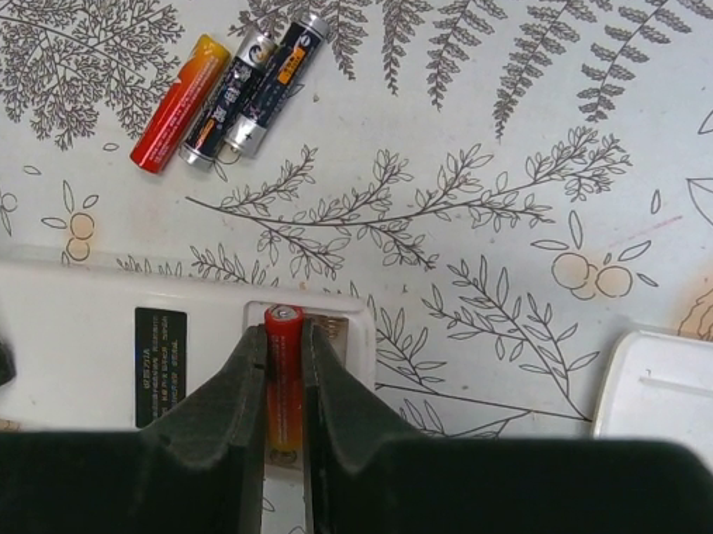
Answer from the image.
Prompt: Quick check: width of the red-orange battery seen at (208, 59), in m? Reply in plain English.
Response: Close to 0.010m.

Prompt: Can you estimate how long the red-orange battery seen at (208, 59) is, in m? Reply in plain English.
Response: About 0.042m.

